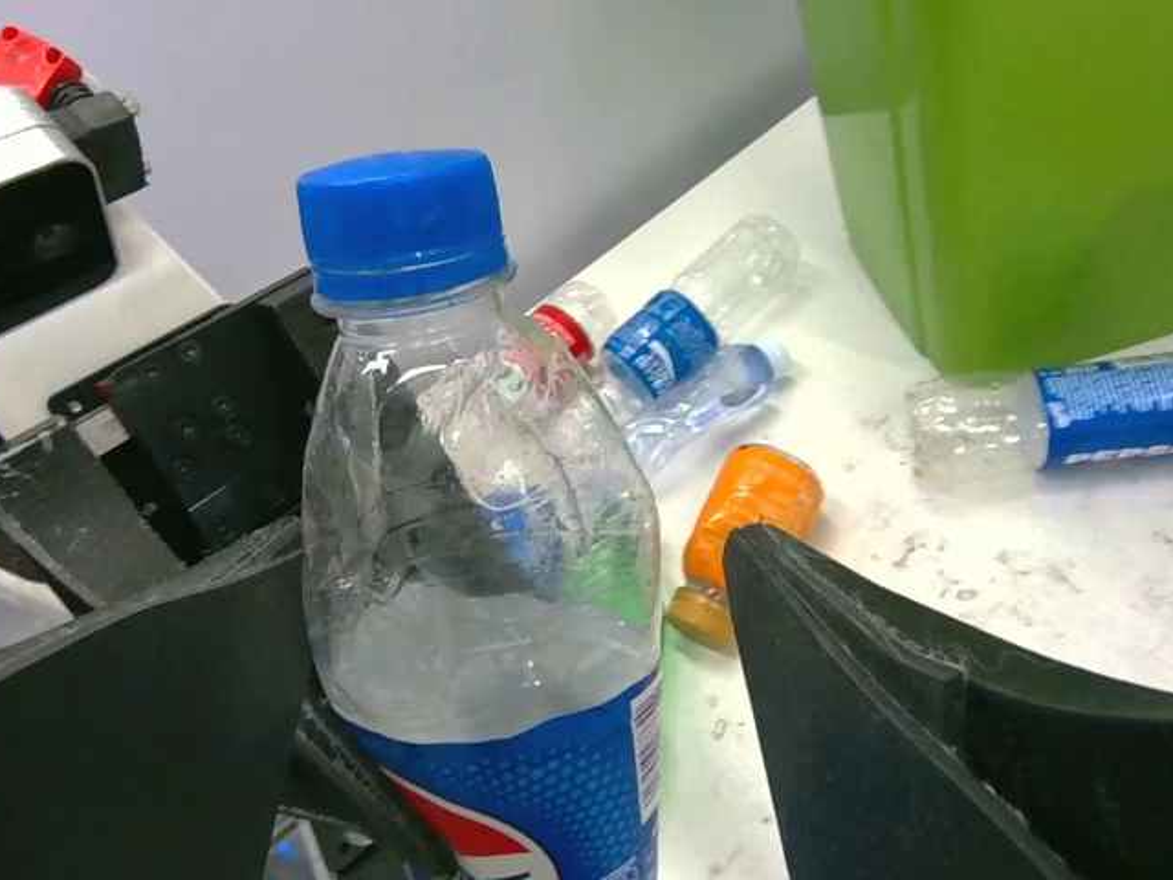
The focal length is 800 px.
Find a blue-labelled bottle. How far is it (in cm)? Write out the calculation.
Position in the image: (695, 316)
Edge pixels: (622, 382), (789, 234)
Span in pixels = √((789 − 622)² + (382 − 234)²) = 223 px
Real span ≈ 17.7 cm
Distance from the camera = focal length × real span ÷ span in pixels = 800 × 17.7 ÷ 223 = 63.5 cm
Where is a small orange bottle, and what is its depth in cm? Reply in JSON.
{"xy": [767, 490], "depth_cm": 45.8}
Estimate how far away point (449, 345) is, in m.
0.12
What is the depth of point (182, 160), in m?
0.58
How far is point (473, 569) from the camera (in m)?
0.12
